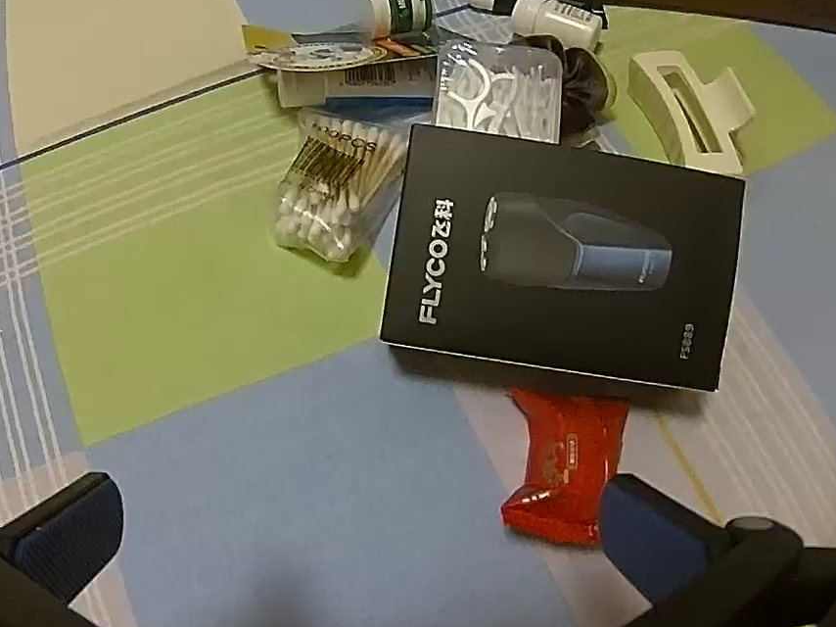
1. For a robot that picked up the red snack packet at (563, 476), which way would it carry it to reach the cotton swab bag at (338, 189), left or right in the frame?
Left.
2. In terms of width, is the black FLYCO shaver box at (566, 255) smaller than 0.2 metres?
Yes.
3. Measured against the floss pick box at (502, 88), does the cotton swab bag at (338, 189) sit left or right in the frame?
Left.
4. In this photo, with respect to the black FLYCO shaver box at (566, 255), does the cotton swab bag at (338, 189) appear left or right?
Left.
5. From the cotton swab bag at (338, 189), is the floss pick box at (502, 88) down or up in the frame?
Up.
